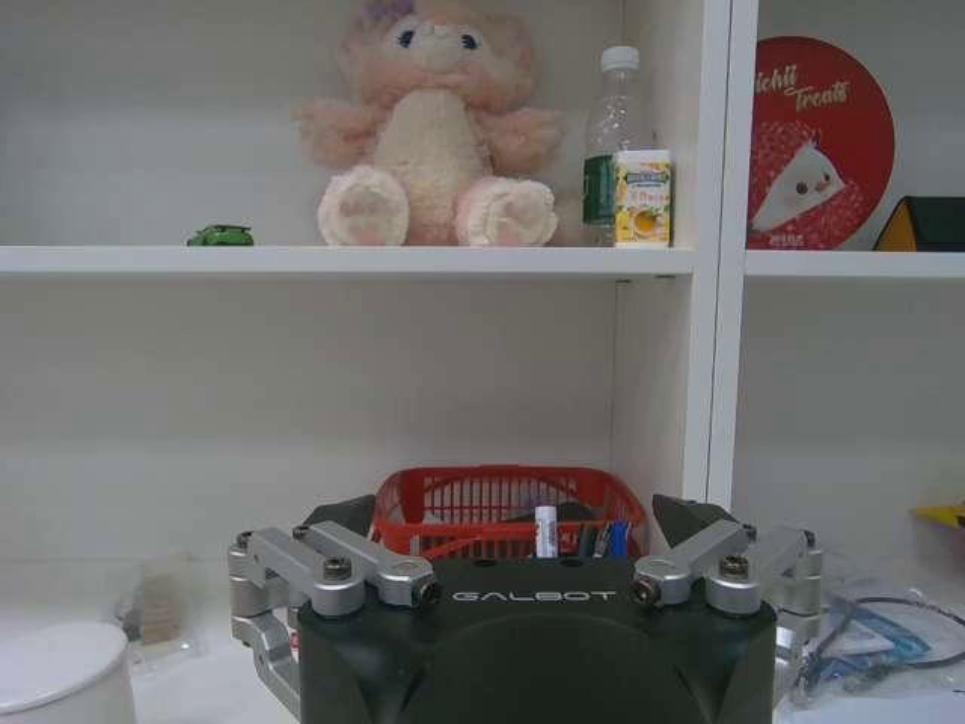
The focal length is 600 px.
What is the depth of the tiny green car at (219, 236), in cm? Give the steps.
Actual size: about 4.8 cm
Opposite edges: (195, 236), (251, 236)
Apparent size = 251 - 195 = 56 px
Depth = focal length * actual size / apparent size = 600 * 4.8 / 56 = 51.4 cm
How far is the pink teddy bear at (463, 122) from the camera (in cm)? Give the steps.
Actual size: about 23.6 cm
Opposite edges: (300, 122), (557, 122)
Apparent size = 557 - 300 = 257 px
Depth = focal length * actual size / apparent size = 600 * 23.6 / 257 = 55.1 cm
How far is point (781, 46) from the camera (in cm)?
57.2
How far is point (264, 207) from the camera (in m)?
0.657
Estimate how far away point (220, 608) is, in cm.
59.6
